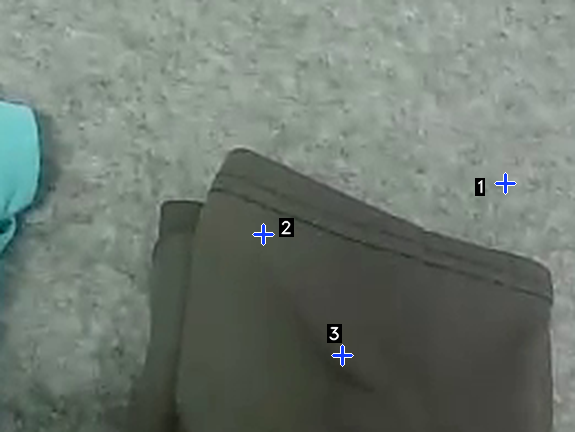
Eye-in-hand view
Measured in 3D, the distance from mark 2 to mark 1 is six inches.
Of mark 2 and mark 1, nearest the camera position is mark 2.
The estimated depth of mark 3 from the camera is fifteen inches.
